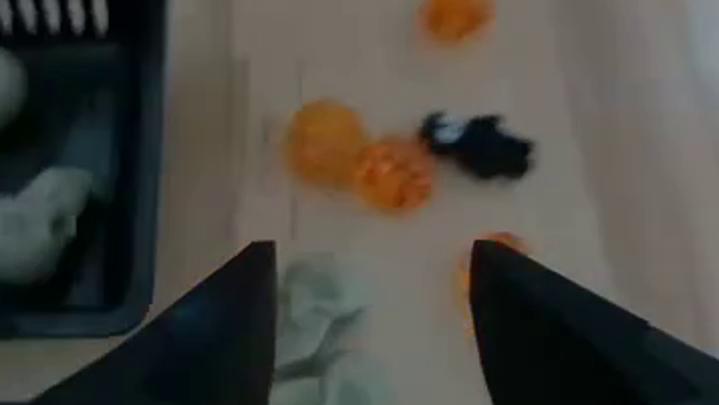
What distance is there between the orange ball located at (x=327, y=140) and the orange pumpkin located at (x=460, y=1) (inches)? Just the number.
2.8

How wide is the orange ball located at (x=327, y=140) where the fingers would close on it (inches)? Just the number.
0.8

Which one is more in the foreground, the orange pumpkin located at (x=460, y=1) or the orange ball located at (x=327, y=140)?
orange ball

